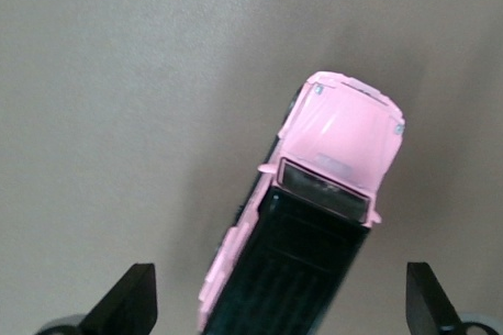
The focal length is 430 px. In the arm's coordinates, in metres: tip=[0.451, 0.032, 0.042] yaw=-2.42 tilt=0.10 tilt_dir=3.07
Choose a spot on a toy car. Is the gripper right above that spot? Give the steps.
Toy car: at (303, 231)
Where the gripper would land: (281, 271)
Offset right in the picture ≈ 0.008 m
Offset up in the picture ≈ 0.015 m
Picture right, in the arm's axes = (cos(yaw), sin(yaw)) = (cos(-2.42), sin(-2.42)) = (-0.751, -0.661)
Picture up, in the arm's axes = (-sin(yaw), cos(yaw)) = (0.661, -0.751)
Move = offset right · picture right + offset up · picture up = 0.008 · (-0.751, -0.661) + 0.015 · (0.661, -0.751) = (0.004, -0.017) m
Target = tip + move = (0.451, 0.032) + (0.004, -0.017) = (0.455, 0.015) m
Length of the move = √(0.004² + (-0.017)²) = 0.017 m
Lined up (within 0.02 m)? 0.017 < 0.02, so yes
